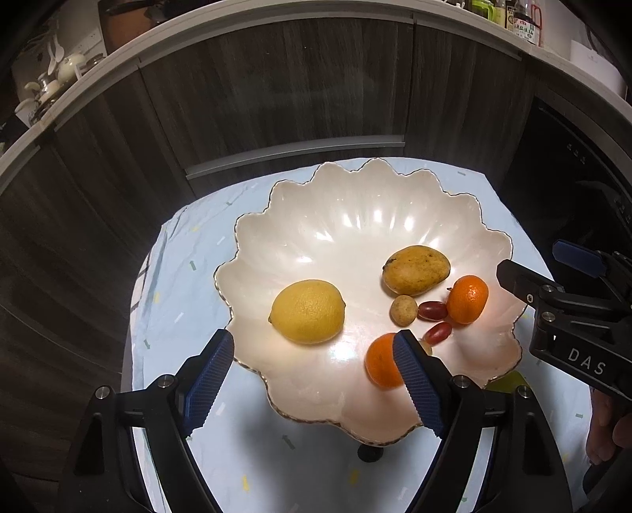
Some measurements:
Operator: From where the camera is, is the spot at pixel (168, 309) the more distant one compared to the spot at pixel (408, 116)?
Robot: No.
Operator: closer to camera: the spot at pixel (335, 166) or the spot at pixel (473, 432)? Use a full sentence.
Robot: Looking at the spot at pixel (335, 166) and the spot at pixel (473, 432), the camera sits closer to the spot at pixel (473, 432).
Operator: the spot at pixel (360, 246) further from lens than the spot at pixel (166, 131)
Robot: No.
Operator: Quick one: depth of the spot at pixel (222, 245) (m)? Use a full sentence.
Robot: From where the picture was taken, the spot at pixel (222, 245) is about 0.298 meters away.
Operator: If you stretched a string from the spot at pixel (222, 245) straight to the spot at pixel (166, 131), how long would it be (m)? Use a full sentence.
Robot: Between the spot at pixel (222, 245) and the spot at pixel (166, 131), the distance is 0.394 meters.
